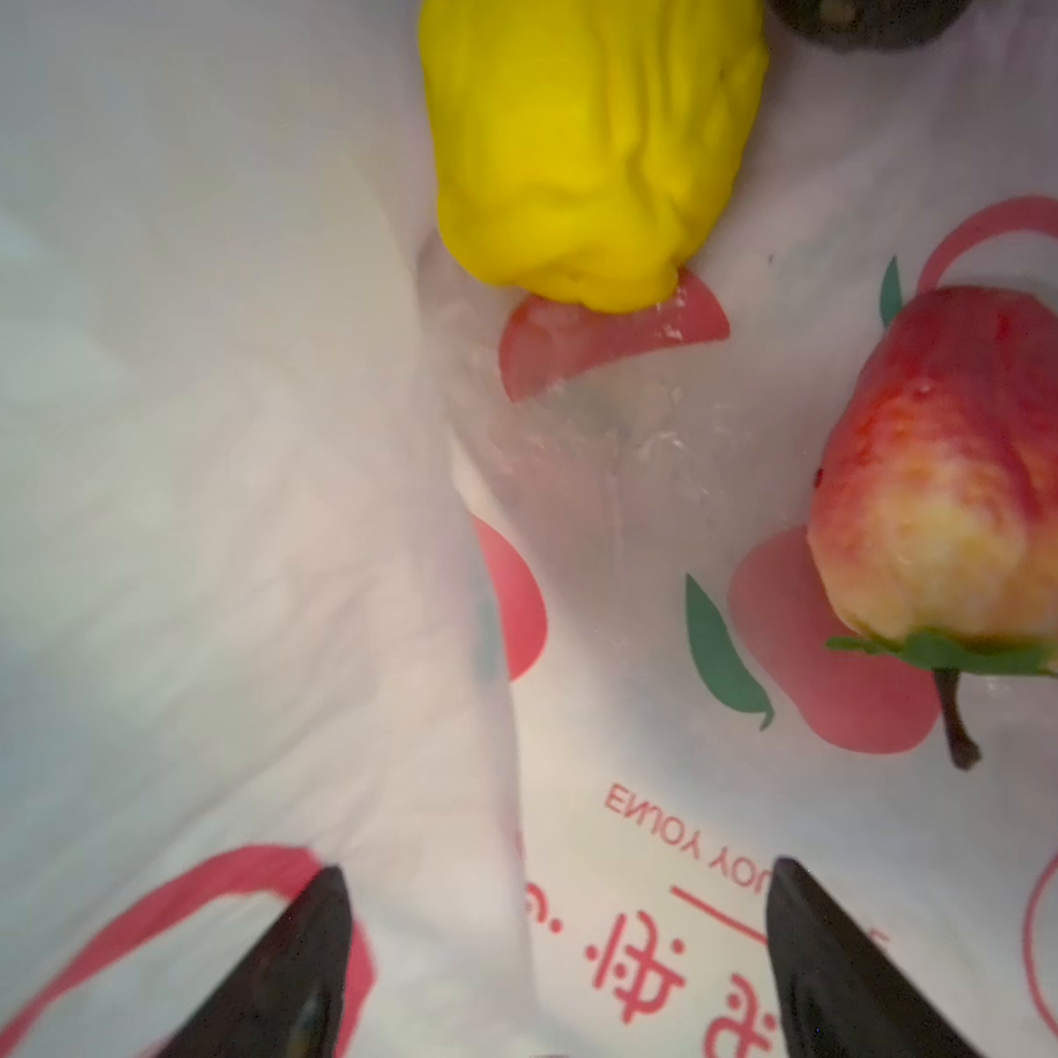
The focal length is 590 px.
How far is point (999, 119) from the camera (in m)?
0.130
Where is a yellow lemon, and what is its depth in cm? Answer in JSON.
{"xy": [596, 146], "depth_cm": 10.9}
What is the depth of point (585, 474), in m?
0.167
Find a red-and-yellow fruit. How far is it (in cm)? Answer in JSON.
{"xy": [988, 485], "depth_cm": 10.8}
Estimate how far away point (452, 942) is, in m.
0.198
